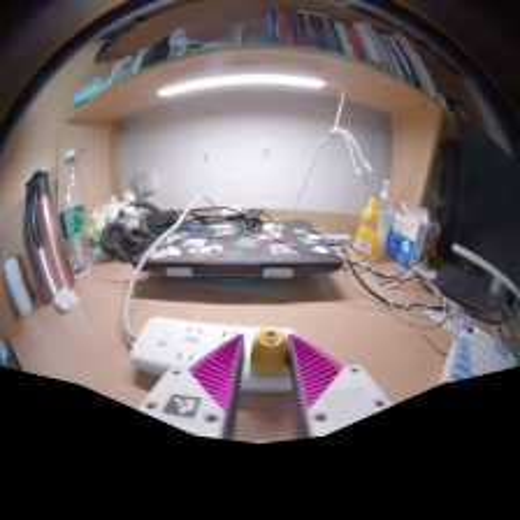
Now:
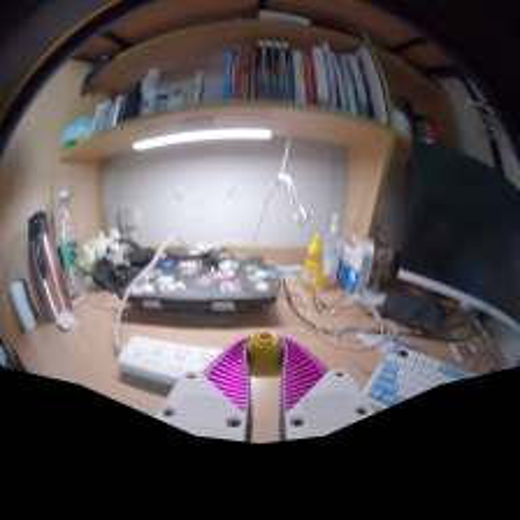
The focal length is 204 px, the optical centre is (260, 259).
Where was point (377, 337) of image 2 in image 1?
[440, 314]
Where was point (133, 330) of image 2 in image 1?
[152, 308]
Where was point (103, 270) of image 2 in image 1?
[114, 236]
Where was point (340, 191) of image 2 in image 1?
[380, 160]
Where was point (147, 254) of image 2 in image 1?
[168, 216]
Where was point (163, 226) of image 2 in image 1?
[186, 189]
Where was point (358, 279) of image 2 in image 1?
[412, 251]
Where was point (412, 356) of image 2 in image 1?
[476, 333]
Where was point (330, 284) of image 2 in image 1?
[380, 256]
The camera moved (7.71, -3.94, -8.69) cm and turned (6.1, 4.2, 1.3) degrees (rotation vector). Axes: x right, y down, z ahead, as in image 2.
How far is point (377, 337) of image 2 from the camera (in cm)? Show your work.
In image 1: (440, 314)
Lens distortion: too large to triangulate
Depth: about 34.7 cm
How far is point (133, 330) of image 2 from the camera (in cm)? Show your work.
In image 1: (152, 308)
Lens distortion: too large to triangulate
Depth: about 34.3 cm
